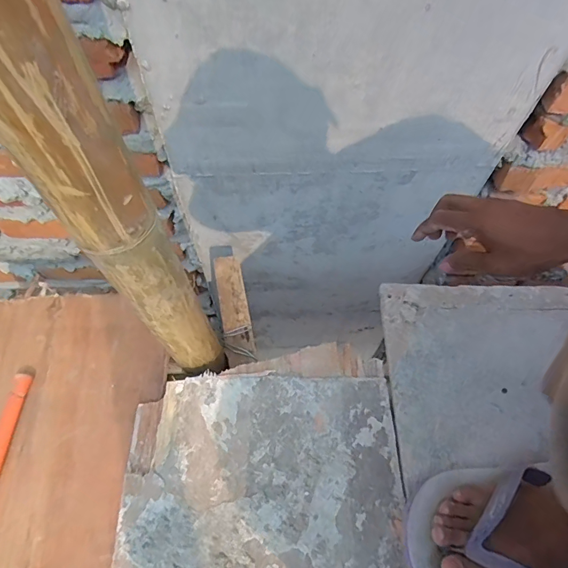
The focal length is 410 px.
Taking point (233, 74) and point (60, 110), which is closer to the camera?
point (60, 110)

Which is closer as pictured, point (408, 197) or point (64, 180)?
point (64, 180)

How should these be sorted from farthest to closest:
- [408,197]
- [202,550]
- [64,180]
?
[408,197], [202,550], [64,180]

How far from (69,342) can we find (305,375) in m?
0.32

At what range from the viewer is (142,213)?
0.29 metres

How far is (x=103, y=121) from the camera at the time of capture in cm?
22.8

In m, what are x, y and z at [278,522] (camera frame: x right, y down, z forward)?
(-0.006, 0.261, 0.445)

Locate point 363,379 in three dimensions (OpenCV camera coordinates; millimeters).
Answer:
(104, 126, 534)

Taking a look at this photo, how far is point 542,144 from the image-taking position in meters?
0.59

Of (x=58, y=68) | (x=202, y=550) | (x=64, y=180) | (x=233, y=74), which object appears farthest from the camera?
(x=233, y=74)

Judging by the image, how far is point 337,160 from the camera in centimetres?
60.5

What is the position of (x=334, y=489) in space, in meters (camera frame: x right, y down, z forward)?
(0.058, 0.236, 0.466)

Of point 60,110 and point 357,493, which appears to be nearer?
point 60,110

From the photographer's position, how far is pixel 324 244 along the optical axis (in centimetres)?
80.4

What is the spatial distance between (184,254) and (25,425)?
1.359 ft

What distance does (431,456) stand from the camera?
491 millimetres

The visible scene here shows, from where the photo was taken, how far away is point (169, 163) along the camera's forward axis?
1.969ft

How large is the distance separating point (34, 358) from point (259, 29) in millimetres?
487

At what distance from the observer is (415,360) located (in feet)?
1.79

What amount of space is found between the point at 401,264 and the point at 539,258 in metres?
0.52

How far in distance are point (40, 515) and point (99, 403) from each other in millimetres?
128

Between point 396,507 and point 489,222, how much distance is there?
1.080 ft

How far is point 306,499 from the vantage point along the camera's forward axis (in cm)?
45.7
